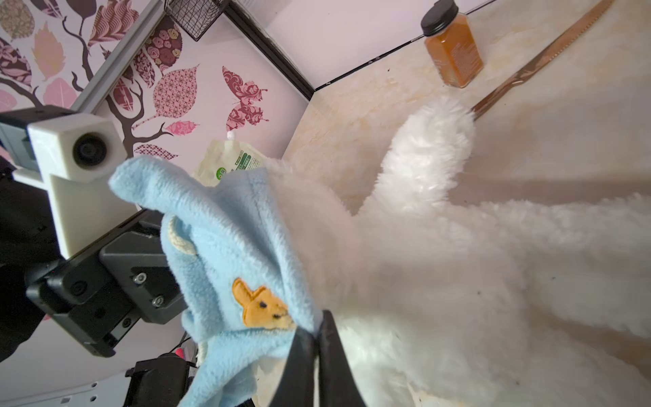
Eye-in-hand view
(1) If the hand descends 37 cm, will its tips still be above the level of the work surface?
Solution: Nope
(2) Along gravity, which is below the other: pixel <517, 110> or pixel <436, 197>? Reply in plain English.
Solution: Pixel <517, 110> is lower.
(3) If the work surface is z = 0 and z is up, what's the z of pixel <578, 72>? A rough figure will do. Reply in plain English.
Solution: It's 0 cm up.
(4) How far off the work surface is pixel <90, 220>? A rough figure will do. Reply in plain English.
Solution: Its height is 28 cm.
